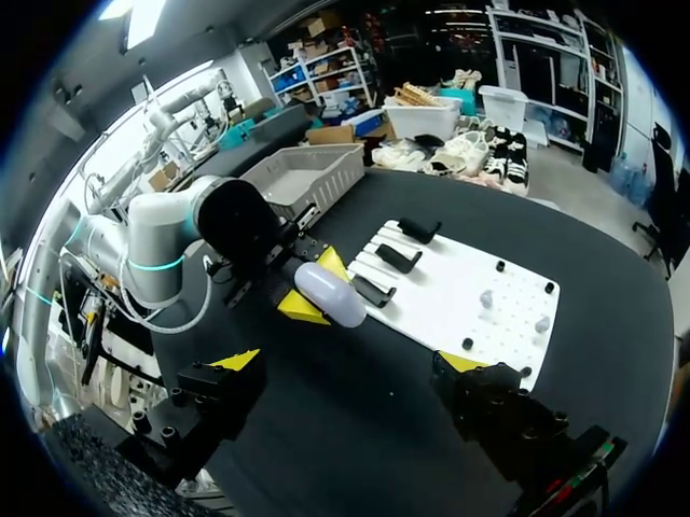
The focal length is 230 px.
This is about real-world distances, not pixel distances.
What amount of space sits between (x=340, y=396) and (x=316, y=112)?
13.170 ft

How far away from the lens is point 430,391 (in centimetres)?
21.1

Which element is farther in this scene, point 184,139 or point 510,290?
point 184,139

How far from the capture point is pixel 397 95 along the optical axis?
104.8 cm

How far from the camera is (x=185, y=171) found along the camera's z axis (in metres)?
2.133

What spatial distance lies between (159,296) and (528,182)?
3.719ft

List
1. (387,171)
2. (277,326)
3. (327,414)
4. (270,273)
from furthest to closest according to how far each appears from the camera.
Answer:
(387,171)
(277,326)
(327,414)
(270,273)

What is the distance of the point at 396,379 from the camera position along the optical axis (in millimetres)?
232

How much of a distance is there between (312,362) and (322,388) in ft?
0.127

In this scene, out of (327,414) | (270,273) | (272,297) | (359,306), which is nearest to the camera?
(359,306)

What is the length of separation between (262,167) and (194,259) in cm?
34.7

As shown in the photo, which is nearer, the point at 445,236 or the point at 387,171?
the point at 445,236

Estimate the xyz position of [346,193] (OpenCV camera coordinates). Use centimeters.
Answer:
(-0.7, -17.5, 49.3)

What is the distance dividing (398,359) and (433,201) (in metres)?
0.293

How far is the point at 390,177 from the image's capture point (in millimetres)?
486

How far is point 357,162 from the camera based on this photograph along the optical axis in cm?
48.3

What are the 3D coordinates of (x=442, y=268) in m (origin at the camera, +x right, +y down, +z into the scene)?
(0.126, -0.003, 0.292)

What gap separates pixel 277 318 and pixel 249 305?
0.241 ft

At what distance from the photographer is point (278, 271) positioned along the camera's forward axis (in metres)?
0.190

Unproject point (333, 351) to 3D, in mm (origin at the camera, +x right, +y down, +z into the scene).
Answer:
(-21, 103, 276)

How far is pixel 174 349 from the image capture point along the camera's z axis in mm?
358

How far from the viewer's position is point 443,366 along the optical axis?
90 millimetres

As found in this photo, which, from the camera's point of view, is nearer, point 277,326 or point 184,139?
point 277,326
